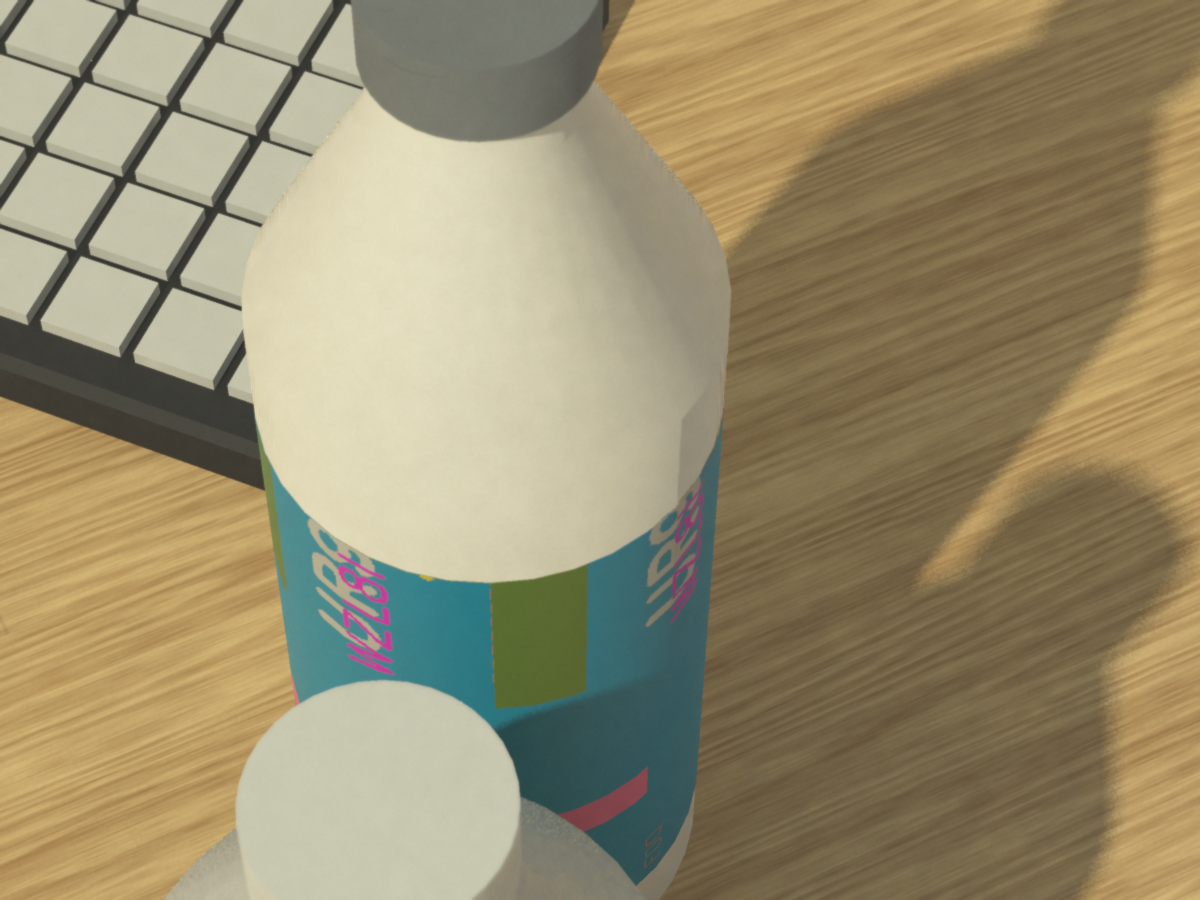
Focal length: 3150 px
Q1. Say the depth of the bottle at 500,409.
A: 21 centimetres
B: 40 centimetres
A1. B

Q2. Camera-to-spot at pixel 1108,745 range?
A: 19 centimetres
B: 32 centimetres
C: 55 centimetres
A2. C

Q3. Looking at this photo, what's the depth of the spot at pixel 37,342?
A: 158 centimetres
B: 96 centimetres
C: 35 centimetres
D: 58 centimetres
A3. D

